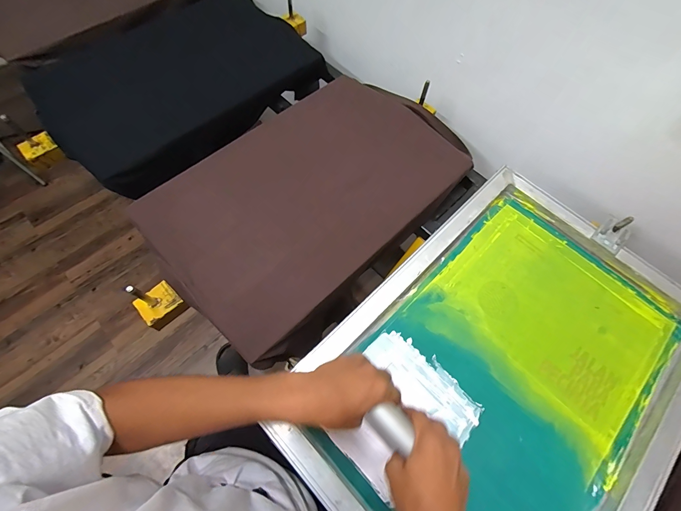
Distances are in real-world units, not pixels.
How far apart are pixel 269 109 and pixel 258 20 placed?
352 mm

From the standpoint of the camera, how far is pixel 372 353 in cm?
51.3

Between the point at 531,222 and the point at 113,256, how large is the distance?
67.77 inches

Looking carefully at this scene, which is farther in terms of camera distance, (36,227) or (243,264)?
(36,227)

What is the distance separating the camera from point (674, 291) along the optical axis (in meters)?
0.561

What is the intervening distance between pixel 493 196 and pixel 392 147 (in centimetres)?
23.4

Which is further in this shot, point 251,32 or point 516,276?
point 251,32

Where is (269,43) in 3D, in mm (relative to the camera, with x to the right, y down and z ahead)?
(-226, -679, 1012)

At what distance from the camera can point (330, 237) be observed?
61.5cm

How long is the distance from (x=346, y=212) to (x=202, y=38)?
850 millimetres

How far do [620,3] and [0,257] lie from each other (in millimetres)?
2312

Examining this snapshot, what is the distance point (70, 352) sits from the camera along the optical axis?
134.4 cm

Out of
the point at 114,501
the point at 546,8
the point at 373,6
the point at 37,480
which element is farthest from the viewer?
the point at 373,6

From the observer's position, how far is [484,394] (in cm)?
49.5

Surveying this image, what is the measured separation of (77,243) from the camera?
5.026ft

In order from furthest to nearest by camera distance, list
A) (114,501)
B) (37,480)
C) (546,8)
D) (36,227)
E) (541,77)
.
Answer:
(36,227), (541,77), (546,8), (114,501), (37,480)

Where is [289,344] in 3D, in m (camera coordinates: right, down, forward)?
(-0.087, 0.153, 0.543)

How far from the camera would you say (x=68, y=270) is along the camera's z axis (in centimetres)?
143.3

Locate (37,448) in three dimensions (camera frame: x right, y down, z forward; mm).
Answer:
(-227, 144, 236)

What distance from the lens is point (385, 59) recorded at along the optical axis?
1012 mm

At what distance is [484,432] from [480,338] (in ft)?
0.459

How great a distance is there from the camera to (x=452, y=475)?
311 millimetres

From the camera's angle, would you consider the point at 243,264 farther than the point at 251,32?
No
